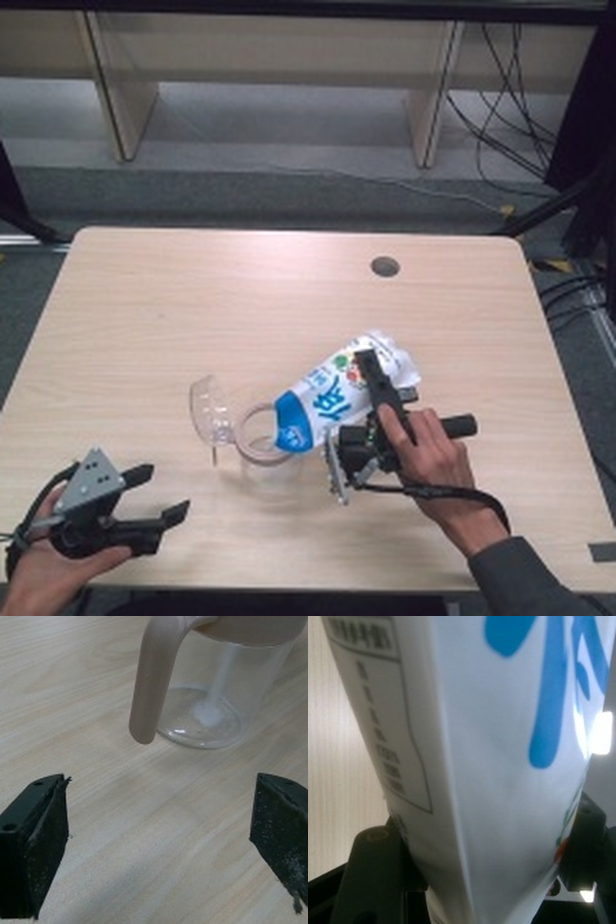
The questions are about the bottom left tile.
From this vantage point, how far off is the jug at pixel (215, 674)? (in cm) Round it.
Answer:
16 cm
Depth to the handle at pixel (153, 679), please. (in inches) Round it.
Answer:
6 in
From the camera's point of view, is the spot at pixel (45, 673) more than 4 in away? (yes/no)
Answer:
yes
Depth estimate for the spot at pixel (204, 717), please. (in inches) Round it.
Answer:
7 in
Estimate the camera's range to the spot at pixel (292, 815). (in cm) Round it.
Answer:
8 cm
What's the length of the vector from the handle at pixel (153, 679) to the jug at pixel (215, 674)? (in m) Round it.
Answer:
0.04 m
